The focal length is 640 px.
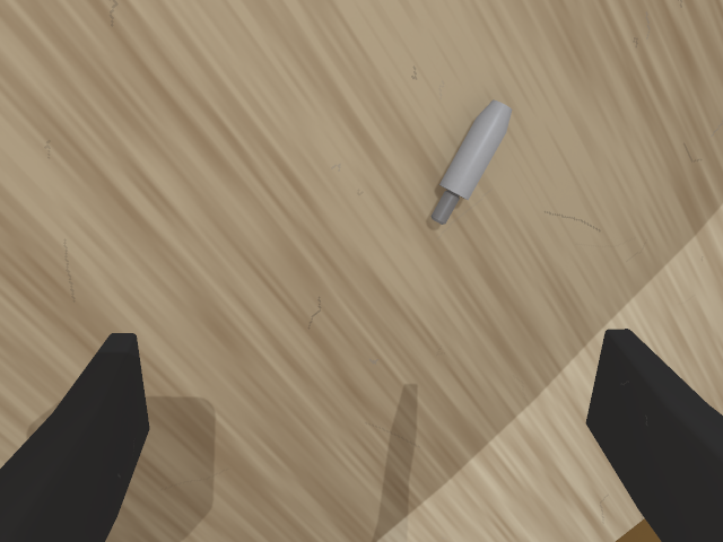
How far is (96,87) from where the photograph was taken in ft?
0.588

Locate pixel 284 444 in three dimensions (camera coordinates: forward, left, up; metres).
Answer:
(0.232, 0.028, -0.063)

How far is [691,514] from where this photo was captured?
9.2 cm

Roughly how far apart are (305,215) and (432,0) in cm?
7.6

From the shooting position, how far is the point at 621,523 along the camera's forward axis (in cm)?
29.2

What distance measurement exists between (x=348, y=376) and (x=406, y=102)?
0.097 metres

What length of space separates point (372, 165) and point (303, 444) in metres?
0.104

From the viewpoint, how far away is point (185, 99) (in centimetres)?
18.7

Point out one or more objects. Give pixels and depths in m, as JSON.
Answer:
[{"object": "plug", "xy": [472, 158], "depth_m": 0.207}]

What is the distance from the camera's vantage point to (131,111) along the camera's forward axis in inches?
7.23

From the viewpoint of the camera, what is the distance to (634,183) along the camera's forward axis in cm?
23.8

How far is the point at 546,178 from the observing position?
0.747 feet

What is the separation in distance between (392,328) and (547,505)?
0.114 meters

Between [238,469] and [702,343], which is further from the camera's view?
[702,343]

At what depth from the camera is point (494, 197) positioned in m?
0.224

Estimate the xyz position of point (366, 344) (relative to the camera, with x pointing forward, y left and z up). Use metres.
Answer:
(0.228, -0.002, -0.026)
